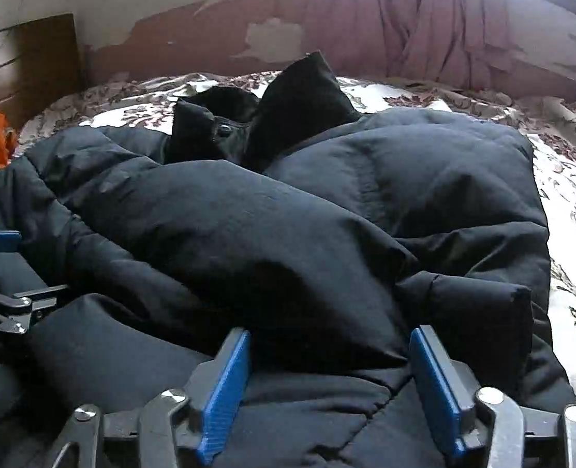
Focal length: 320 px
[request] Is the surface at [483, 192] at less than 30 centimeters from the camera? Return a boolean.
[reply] True
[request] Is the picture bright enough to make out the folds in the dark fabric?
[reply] Yes, there is enough light to see the folds and seams in the dark fabric.
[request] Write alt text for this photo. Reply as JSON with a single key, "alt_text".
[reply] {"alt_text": "A black puffy jacket lying on a patterned cloth, with blue-tipped gripper fingers in front of it."}
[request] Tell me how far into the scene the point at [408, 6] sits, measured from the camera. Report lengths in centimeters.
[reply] Somewhere near 73.6 centimeters.
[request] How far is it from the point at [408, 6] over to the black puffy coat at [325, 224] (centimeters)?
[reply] I'd say 98.0 centimeters.
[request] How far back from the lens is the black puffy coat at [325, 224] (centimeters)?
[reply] It's about 12.6 centimeters away.
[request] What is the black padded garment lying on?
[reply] A patterned, light-coloured cloth
